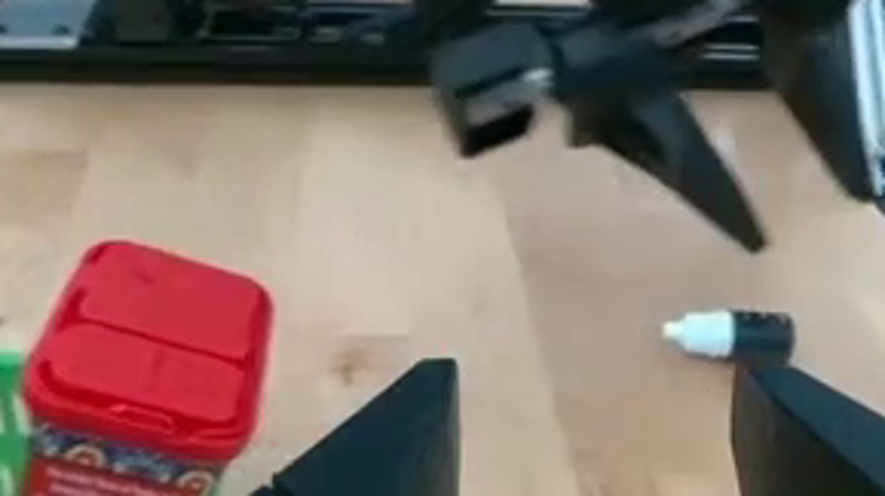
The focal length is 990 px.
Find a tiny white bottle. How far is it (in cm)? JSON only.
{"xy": [721, 332], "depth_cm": 37.4}
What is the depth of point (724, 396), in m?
0.361
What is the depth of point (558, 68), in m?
0.309
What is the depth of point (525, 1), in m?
0.629
